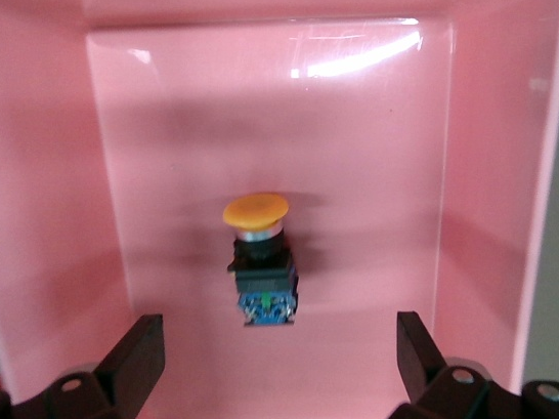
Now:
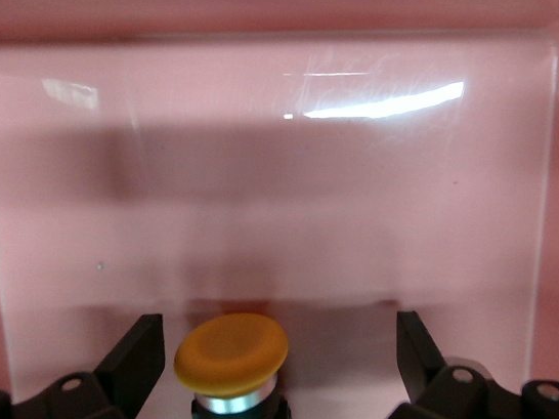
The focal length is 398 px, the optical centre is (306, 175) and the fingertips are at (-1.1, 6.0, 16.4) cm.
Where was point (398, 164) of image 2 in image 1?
[355, 100]
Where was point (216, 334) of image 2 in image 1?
[246, 202]
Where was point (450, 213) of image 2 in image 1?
[388, 130]
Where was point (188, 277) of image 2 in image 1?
[228, 176]
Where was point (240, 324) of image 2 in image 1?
[260, 197]
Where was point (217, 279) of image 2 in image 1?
[245, 177]
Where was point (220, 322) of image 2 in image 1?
[248, 201]
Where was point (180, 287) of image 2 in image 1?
[223, 183]
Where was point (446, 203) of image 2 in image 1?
[385, 123]
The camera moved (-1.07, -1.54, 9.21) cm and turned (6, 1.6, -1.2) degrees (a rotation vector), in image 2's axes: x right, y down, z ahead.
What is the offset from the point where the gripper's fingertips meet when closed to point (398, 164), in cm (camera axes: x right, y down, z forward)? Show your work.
Match in image 1: (355, 100)
Lens distortion: small
With the camera's turn undone = (355, 100) rotated by (-6, -1.6, 1.2) degrees = (344, 144)
Shift in x = 344 - 398 = -54 px
Pixels from centre = 344 - 306 = 38 px
Depth = (focal length * move right - pixels from centre * move ahead) / shift = (398 * (-1.07) - 38 * 9.21) / (-54) = (-425.86 - 349.98) / (-54) = -775.84 / (-54) = 14.4 cm
Right of the camera = (x - centre x) * depth / focal length = (398 - 306) * 14.4 / 398 = 3.3 cm
Down from the camera = (y - centre y) * depth / focal length = (164 - 175) * 14.4 / 398 = -0.4 cm
From the fingertips = (right, down, depth) - fingertips = (3.3, -0.4, 14.4) - (-1.1, 6.0, 16.4) = (4.4, -6.4, -2.0) cm
Would closing now pinch that exact spot? no
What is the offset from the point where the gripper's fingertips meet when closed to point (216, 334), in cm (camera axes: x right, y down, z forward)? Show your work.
Match in image 1: (246, 202)
Lens distortion: small
With the camera's turn undone = (246, 202) rotated by (-6, -1.6, 1.2) degrees = (233, 243)
Shift in y = 243 - 334 = -91 px
Pixels from centre = 243 - 175 = 68 px
Depth = (focal length * move down - pixels from centre * move ahead) / shift = (398 * (-1.54) - 68 * 9.21) / (-91) = (-612.92 - 626.28) / (-91) = -1239.2 / (-91) = 13.6 cm
Right of the camera = (x - centre x) * depth / focal length = (216 - 306) * 13.6 / 398 = -3.1 cm
Down from the camera = (y - centre y) * depth / focal length = (334 - 175) * 13.6 / 398 = 5.4 cm
From the fingertips = (right, down, depth) - fingertips = (-3.1, 5.4, 13.6) - (-1.1, 6.0, 16.4) = (-2.0, -0.6, -2.8) cm
Would closing now pinch that exact spot? maybe
